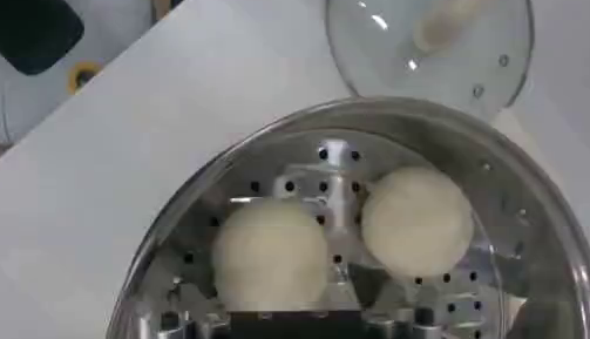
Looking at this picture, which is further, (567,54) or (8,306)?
(567,54)

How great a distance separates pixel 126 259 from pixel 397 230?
26.1 centimetres

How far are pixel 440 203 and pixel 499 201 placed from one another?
58 mm

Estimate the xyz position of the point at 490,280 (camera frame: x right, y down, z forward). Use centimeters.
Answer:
(15.1, 8.6, 30.3)

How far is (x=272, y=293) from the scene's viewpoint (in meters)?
0.203

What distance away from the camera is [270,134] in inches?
7.37

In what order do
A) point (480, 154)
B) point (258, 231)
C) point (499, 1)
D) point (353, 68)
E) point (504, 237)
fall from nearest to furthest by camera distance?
point (258, 231)
point (480, 154)
point (504, 237)
point (353, 68)
point (499, 1)

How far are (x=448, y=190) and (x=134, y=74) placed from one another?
0.310m

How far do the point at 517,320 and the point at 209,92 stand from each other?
0.337 m

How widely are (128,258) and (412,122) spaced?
0.287m

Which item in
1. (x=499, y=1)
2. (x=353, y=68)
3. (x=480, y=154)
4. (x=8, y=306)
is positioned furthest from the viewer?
(x=499, y=1)

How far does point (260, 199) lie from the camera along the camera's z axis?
24.4 cm

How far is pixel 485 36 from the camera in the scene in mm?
503

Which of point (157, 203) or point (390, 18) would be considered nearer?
point (157, 203)

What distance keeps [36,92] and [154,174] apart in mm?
613

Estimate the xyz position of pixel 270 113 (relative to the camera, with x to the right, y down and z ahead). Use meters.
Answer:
(-0.028, -0.060, 0.417)

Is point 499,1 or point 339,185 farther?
point 499,1

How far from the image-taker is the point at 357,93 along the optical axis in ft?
1.466

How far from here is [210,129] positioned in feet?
1.299

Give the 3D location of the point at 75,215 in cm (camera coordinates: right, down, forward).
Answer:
(-21.0, 4.4, 34.8)

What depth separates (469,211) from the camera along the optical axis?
0.250 m

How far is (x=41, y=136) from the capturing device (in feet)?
1.133

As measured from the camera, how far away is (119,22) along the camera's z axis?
82.8cm
